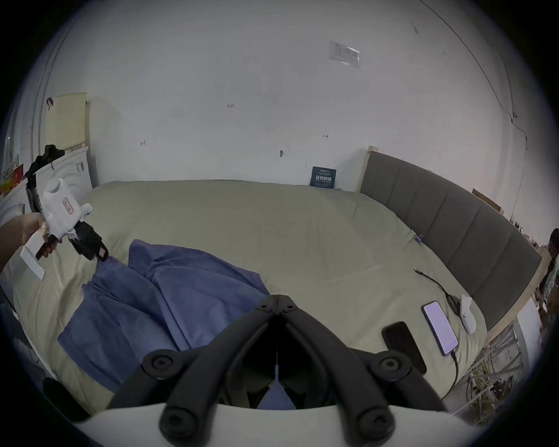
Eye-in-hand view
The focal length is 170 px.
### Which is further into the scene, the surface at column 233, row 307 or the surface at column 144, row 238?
The surface at column 144, row 238

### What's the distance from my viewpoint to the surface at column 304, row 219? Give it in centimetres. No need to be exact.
~62 cm

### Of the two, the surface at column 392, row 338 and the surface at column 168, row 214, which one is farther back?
The surface at column 168, row 214

